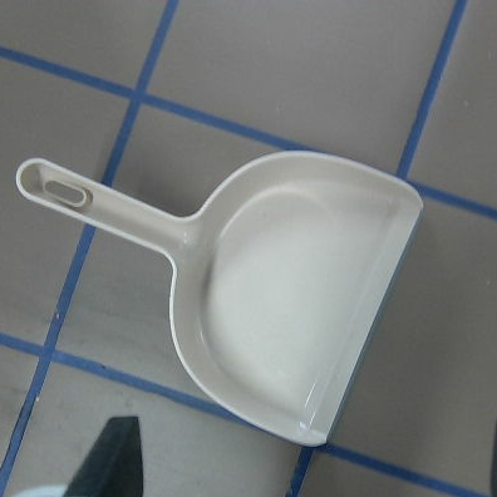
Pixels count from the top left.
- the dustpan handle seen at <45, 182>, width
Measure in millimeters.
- 33mm
